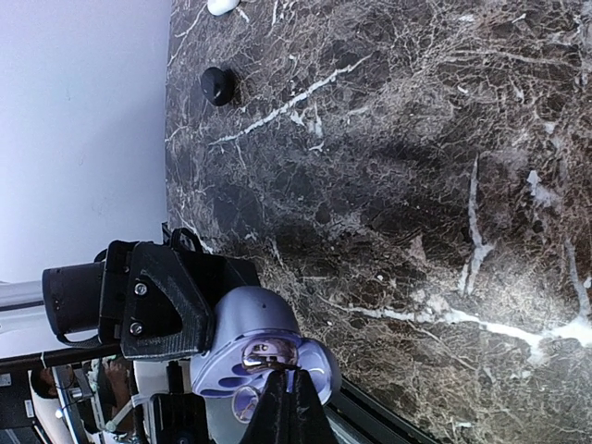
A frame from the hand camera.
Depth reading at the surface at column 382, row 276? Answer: 19.8 cm
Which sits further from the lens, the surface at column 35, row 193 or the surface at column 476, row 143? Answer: the surface at column 35, row 193
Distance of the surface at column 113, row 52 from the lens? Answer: 54.5 cm
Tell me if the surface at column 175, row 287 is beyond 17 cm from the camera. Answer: no
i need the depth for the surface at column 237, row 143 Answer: 34.4 cm
